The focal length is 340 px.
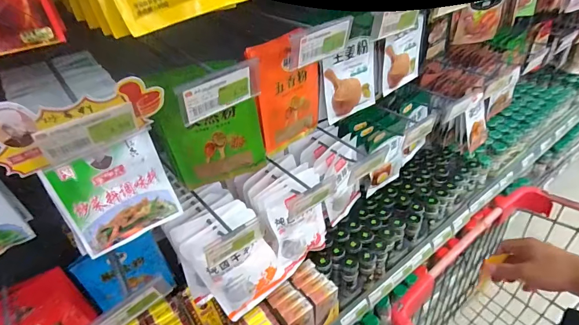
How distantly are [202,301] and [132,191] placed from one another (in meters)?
0.303

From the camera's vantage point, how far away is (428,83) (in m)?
0.899

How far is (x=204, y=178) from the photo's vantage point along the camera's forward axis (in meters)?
0.493

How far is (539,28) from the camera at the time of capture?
113.4cm

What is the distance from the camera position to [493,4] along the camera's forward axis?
76.9cm

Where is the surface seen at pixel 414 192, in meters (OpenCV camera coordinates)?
(0.337, 0.081, 0.926)

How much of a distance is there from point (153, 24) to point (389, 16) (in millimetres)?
319

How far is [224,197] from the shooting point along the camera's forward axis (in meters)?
0.610

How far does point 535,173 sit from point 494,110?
0.410m

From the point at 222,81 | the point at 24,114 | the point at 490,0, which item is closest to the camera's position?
the point at 24,114

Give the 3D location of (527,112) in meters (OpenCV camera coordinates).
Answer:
(0.791, -0.167, 1.141)

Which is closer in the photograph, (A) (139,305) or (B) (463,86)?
(A) (139,305)

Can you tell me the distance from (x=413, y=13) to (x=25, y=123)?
1.615 ft

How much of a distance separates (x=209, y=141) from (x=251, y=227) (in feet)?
0.471

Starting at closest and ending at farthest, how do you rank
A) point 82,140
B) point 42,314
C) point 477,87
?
point 82,140
point 42,314
point 477,87

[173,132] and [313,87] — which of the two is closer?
[173,132]

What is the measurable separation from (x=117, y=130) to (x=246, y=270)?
336 mm

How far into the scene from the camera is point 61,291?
1.723ft

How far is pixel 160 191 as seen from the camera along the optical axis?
41.9 centimetres

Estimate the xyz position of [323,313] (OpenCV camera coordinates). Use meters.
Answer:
(0.072, 0.315, 0.716)

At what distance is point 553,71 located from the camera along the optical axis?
1.318 metres

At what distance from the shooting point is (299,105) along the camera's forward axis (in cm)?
54.0

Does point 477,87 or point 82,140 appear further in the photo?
point 477,87
